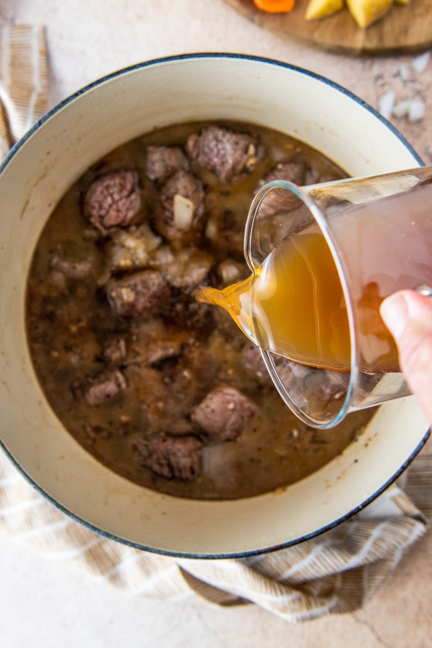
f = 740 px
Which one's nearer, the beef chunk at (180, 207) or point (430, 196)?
Point (430, 196).
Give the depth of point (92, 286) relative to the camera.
Around 443 millimeters.
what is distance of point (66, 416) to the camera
Around 447 millimeters.
